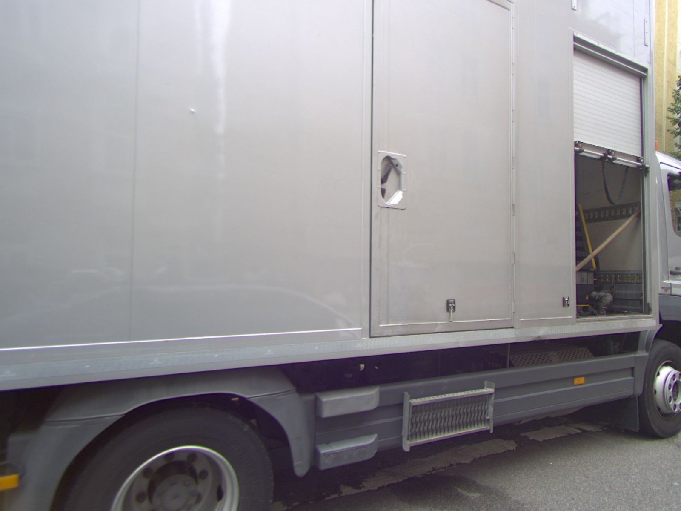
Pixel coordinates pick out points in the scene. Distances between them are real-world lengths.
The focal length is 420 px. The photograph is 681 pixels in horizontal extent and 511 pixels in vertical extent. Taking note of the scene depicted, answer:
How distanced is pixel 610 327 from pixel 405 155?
7.00ft

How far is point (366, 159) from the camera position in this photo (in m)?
2.21

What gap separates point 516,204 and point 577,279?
772mm

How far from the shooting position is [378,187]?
2268mm

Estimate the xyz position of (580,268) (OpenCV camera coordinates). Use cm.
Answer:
(213, 11, 360)

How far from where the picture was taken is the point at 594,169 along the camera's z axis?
3845 millimetres

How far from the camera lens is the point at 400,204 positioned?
232 centimetres

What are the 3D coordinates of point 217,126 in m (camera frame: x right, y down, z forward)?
(-0.53, -0.54, 1.86)

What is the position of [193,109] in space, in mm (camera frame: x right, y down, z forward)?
(-628, -603, 1844)

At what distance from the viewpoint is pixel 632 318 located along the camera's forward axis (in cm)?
325

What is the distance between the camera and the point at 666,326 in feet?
11.4

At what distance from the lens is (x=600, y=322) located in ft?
10.1

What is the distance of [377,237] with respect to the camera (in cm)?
222

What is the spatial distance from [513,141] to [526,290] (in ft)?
3.04

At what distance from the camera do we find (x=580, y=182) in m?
4.03

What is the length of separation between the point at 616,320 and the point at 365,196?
7.76 feet

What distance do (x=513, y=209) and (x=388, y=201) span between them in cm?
95
